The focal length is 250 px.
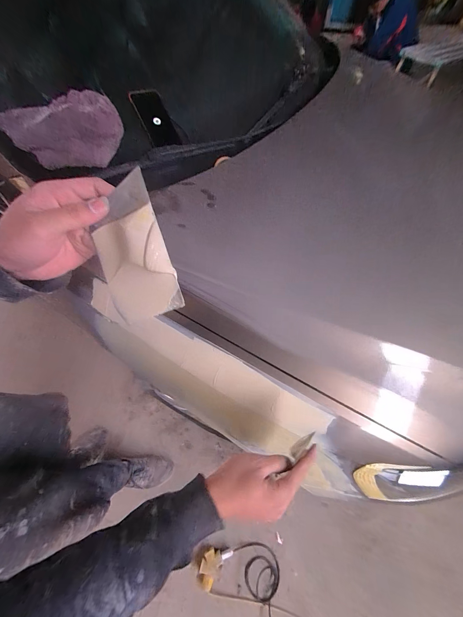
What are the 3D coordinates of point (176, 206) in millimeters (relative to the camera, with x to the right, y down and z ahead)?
(-119, -221, 534)

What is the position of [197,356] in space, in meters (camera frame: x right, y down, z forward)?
(-0.067, 0.094, 0.481)

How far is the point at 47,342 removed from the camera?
50.57 inches

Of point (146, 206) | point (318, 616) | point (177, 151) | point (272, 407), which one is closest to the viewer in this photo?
point (146, 206)

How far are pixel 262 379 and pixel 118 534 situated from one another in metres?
0.289

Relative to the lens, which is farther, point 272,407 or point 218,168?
point 218,168

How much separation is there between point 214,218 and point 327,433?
49.1cm

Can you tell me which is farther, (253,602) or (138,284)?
(253,602)

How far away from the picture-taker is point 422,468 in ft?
1.504

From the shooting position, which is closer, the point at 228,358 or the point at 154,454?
the point at 228,358

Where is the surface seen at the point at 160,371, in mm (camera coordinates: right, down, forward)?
(-153, 135, 529)

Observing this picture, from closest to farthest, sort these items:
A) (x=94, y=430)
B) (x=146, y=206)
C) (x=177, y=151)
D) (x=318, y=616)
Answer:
(x=146, y=206) → (x=177, y=151) → (x=318, y=616) → (x=94, y=430)

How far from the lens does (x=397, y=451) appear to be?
0.445 meters

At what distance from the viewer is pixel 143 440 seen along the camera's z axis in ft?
3.937

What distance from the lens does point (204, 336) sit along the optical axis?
1.575 ft

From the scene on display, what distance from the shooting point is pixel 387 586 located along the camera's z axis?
3.004ft

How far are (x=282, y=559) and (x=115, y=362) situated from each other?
1.148 m

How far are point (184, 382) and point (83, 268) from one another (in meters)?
0.321

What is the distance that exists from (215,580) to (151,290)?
1.286 metres

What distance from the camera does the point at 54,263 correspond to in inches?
10.98

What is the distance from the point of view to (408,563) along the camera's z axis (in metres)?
1.006

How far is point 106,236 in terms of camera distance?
0.827 feet

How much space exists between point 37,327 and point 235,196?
1302 mm
